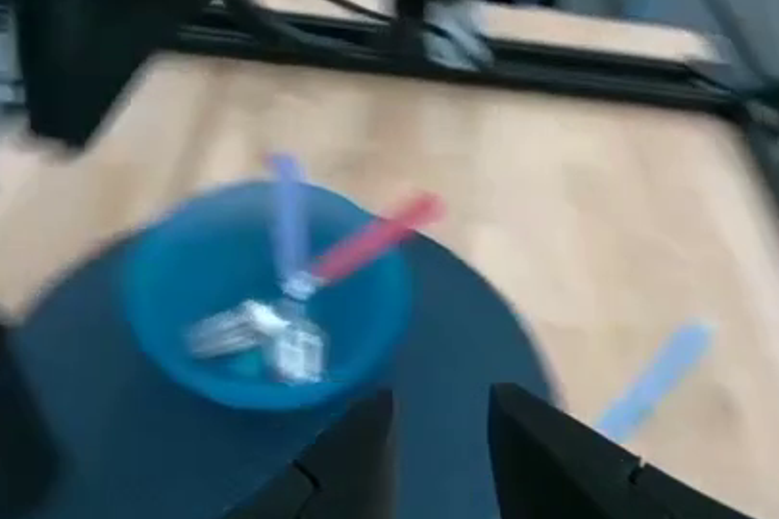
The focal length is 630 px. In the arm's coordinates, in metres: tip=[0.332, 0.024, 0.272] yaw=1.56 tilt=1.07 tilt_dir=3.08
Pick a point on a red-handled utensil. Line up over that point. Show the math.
Red-handled utensil: at (374, 241)
Where the gripper would land: below the picture
Offset right in the picture ≈ 0.002 m
Offset up in the picture ≈ 0.241 m
Picture right, in the arm's axes = (cos(yaw), sin(yaw)) = (cos(1.56), sin(1.56)) = (0.011, 1.000)
Picture up, in the arm's axes = (-sin(yaw), cos(yaw)) = (-1.000, 0.011)
Move = offset right · picture right + offset up · picture up = 0.002 · (0.011, 1.000) + 0.241 · (-1.000, 0.011) = (-0.241, 0.005) m
Goal = tip + move = (0.332, 0.024) + (-0.241, 0.005) = (0.091, 0.029) m
Length of the move = √((-0.241)² + 0.005²) = 0.241 m
Already lined up (within 0.02 m)? 0.241 ≥ 0.02, so no
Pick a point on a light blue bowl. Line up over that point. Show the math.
Light blue bowl: at (268, 291)
Where the gripper would land: below the picture
Offset right in the picture ≈ -0.069 m
Offset up in the picture ≈ 0.243 m
Picture right, in the arm's axes = (cos(yaw), sin(yaw)) = (cos(1.56), sin(1.56)) = (0.011, 1.000)
Picture up, in the arm's axes = (-sin(yaw), cos(yaw)) = (-1.000, 0.011)
Move = offset right · picture right + offset up · picture up = -0.069 · (0.011, 1.000) + 0.243 · (-1.000, 0.011) = (-0.244, -0.066) m
Goal = tip + move = (0.332, 0.024) + (-0.244, -0.066) = (0.088, -0.042) m
Length of the move = √((-0.244)² + (-0.066)²) = 0.253 m
Already lined up (within 0.02 m)? 0.253 ≥ 0.02, so no
